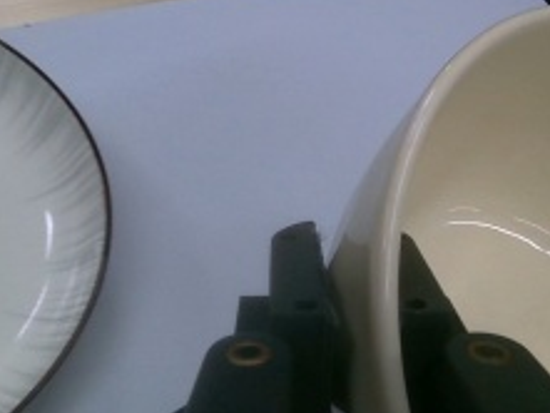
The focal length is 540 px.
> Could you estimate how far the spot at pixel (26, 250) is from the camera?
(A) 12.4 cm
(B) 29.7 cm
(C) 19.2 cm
(C) 19.2 cm
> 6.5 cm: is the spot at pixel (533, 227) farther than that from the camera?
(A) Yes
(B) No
(A) Yes
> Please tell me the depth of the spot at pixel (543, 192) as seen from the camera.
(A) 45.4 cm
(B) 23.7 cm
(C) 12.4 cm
(C) 12.4 cm
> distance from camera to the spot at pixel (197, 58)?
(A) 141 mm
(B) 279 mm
(B) 279 mm
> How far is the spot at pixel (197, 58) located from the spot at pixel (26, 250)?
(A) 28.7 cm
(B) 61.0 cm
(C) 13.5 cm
(C) 13.5 cm
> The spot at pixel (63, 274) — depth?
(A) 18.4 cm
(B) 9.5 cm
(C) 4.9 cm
(A) 18.4 cm
